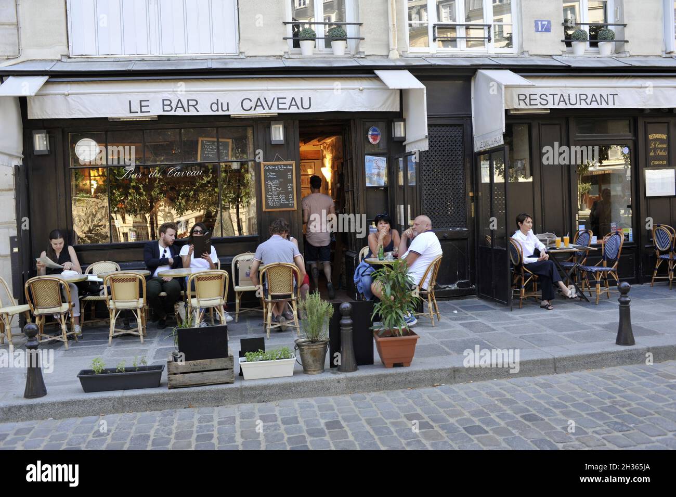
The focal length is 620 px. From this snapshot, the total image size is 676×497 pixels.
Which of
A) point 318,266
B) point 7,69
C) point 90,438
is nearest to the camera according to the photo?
point 90,438

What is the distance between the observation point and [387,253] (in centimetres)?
893

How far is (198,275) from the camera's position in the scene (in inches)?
307

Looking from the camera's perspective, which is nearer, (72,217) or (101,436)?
(101,436)

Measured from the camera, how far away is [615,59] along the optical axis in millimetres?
10758

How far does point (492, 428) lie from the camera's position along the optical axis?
190 inches

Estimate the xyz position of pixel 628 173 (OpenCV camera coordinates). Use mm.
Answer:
(5251, -1363, 11141)

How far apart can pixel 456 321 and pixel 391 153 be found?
314 cm

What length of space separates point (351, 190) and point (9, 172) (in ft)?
17.2

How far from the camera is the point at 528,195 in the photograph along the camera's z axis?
10.7 meters

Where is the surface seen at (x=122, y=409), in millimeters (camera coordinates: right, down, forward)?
(-1961, 1462, 5605)

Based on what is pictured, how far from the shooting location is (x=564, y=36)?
35.8 ft

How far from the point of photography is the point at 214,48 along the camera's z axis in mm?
9742

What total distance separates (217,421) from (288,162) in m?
5.33

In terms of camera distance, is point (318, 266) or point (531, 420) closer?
point (531, 420)

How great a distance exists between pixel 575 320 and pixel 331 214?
171 inches

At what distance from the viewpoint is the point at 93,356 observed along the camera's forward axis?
7281 millimetres

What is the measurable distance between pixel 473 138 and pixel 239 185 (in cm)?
389

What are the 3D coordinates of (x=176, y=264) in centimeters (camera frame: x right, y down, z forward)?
(-235, 23, 896)

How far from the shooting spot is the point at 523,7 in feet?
34.4

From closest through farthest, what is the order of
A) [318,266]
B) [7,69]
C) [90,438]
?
[90,438], [7,69], [318,266]

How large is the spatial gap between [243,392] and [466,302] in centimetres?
506

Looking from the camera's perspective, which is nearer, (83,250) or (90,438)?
(90,438)
